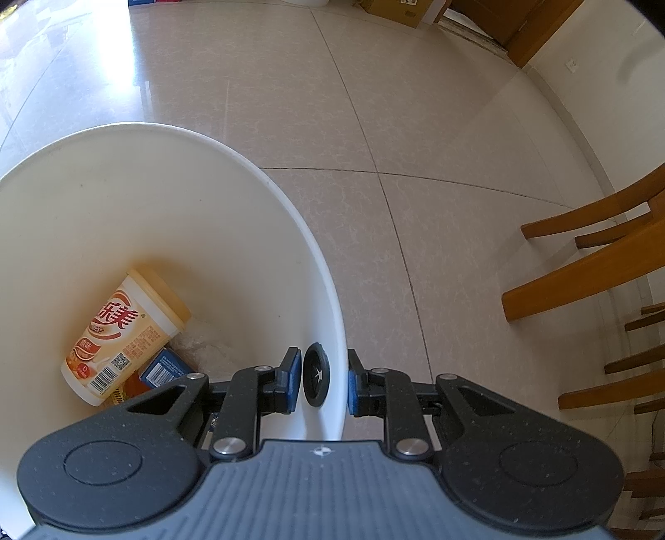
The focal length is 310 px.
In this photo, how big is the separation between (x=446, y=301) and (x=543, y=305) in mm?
196

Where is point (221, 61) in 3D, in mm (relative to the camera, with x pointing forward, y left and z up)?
(537, 249, 522)

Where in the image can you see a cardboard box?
[395,9]

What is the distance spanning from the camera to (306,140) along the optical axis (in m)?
0.531

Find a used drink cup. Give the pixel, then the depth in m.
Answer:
(125, 336), 0.228 m

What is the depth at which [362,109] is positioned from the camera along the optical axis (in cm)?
61.3

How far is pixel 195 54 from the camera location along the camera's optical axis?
20.57 inches

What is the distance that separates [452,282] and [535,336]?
0.282 metres

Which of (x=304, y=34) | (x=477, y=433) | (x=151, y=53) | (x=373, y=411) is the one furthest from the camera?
(x=304, y=34)

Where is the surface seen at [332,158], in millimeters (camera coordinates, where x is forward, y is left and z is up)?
(536, -8, 238)

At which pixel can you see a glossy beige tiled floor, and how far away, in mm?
(416, 125), 660 mm

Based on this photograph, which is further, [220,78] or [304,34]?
[304,34]

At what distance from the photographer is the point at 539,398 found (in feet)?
1.768

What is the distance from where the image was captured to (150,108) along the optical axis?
445mm

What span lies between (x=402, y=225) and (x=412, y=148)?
0.225 meters

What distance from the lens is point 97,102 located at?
409mm

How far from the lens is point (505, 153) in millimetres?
786

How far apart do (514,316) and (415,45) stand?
1039 mm

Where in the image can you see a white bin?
(125, 232)

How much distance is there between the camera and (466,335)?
512mm
